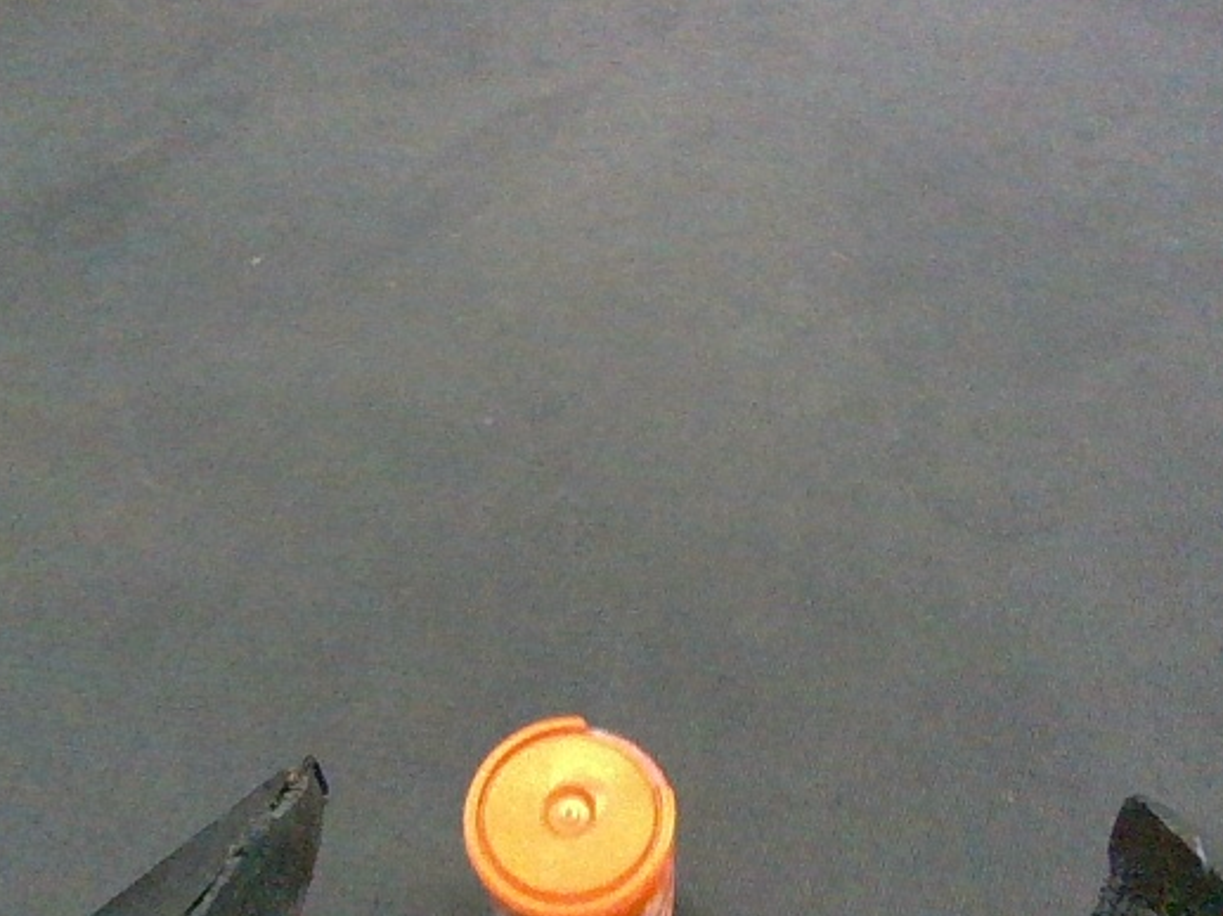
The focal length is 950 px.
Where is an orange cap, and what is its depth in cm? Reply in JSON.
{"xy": [568, 820], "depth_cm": 20.5}
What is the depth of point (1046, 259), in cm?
47.1
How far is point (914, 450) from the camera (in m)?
0.387
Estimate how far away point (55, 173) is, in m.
0.567
